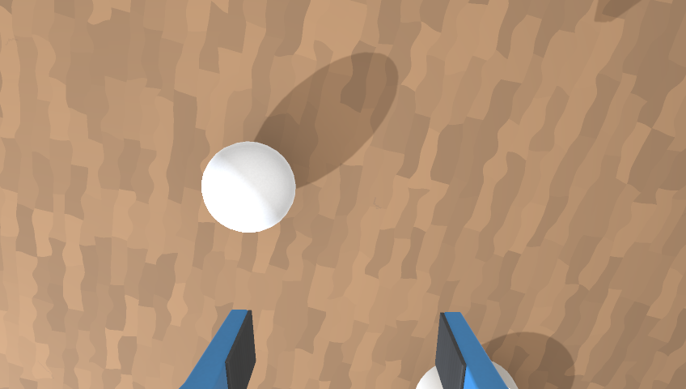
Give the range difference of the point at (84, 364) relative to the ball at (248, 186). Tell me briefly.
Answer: About 0.078 meters further away.
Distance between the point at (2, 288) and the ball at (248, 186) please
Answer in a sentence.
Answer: The distance is about 0.190 meters.
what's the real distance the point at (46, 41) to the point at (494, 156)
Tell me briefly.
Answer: roughly 0.232 meters
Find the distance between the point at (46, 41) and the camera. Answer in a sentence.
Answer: That's 0.168 meters.
